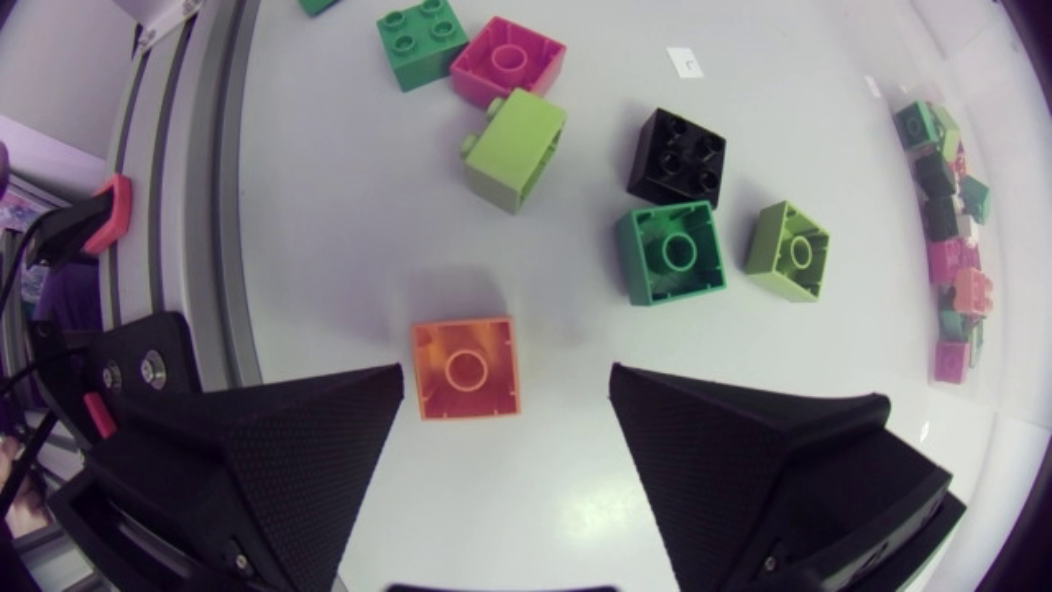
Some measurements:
(1) Loading items starting from the right side of the image, is the orange brick at column 466, row 369 loaded before or after the black brick at column 678, row 157?
Solution: after
(2) If I put my fingers on the right side of the orange brick at column 466, row 369, from the camera's view, are they between the orange brick at column 466, row 369 and the black brick at column 678, row 157?
Solution: yes
(3) If this picture were rotated 90 degrees clockwise, which of the orange brick at column 466, row 369 or the dark green brick at column 421, row 38 would be further left?
Solution: the orange brick
